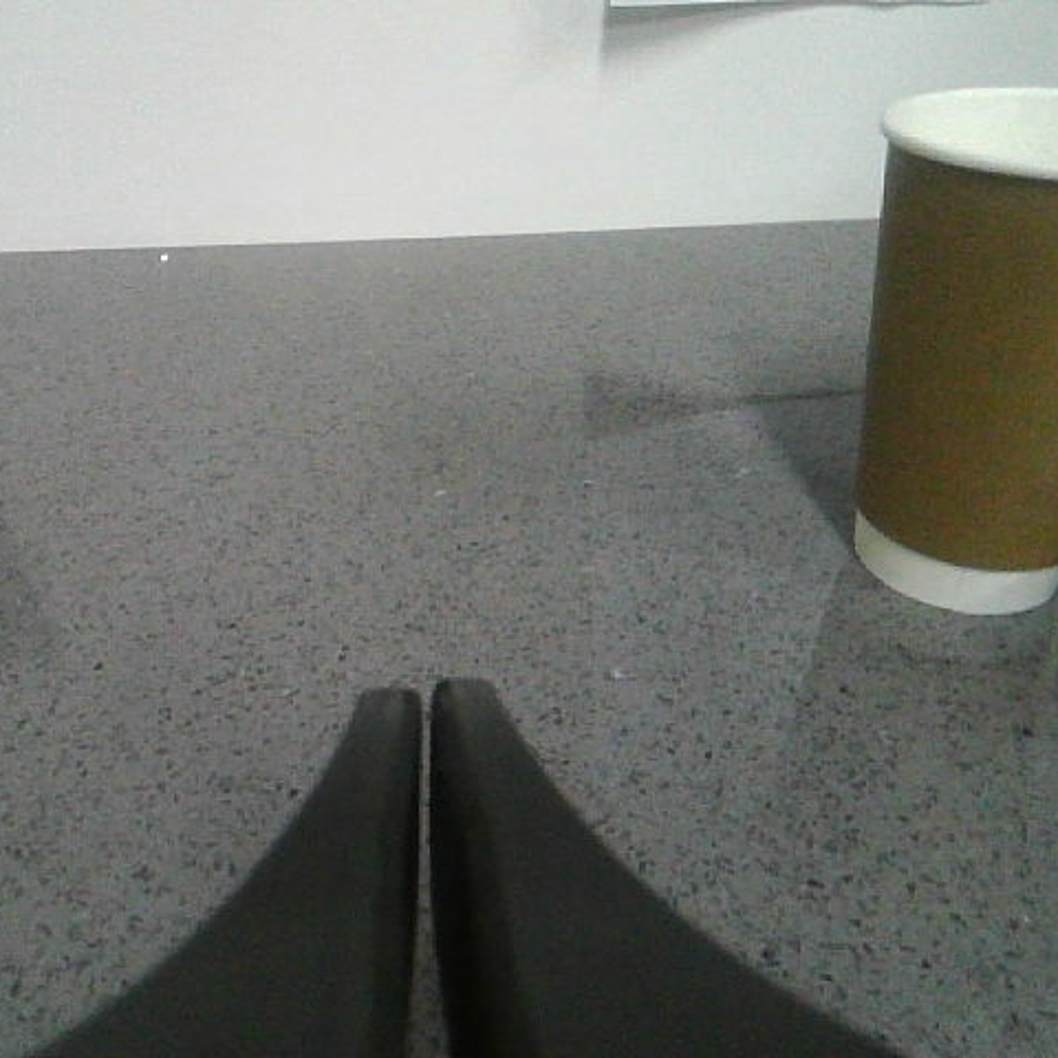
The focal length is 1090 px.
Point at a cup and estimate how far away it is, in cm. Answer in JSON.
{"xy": [995, 331], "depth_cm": 26.3}
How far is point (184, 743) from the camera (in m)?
0.27
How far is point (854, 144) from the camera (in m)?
0.59
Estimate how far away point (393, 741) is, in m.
0.10
